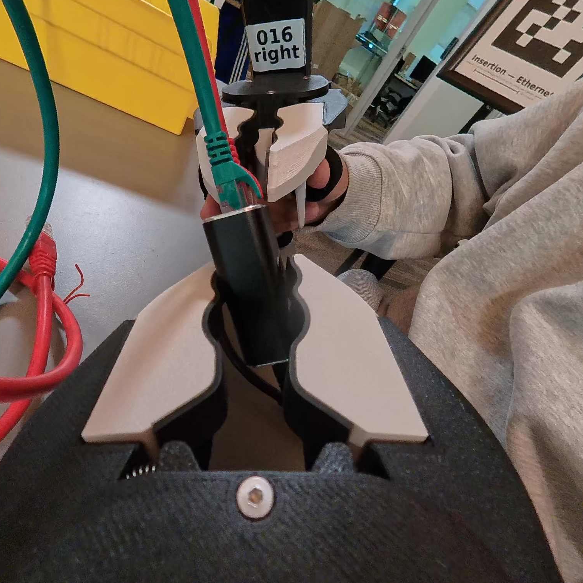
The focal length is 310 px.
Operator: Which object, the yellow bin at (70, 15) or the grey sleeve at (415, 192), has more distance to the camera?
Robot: grey sleeve
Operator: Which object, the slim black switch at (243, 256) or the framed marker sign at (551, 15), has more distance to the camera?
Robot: framed marker sign
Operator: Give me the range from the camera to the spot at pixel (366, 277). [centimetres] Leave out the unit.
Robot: 51.5
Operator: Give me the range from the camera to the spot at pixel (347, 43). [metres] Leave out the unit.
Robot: 3.901
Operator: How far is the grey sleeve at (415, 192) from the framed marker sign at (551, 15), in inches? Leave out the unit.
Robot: 24.1
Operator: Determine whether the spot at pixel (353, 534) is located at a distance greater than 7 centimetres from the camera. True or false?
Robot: false
